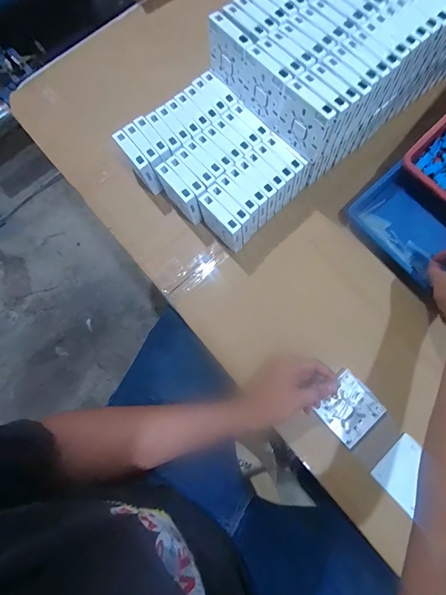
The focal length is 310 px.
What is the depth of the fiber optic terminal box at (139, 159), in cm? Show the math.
Edges: (117, 131), (159, 193)
True size ≈ 13.8 cm
Apparent size = √((159 − 117)² + (193 − 131)²) = 75 px
Depth = focal length × true size ÷ apparent size = 310 × 13.8 ÷ 75 = 57.0 cm
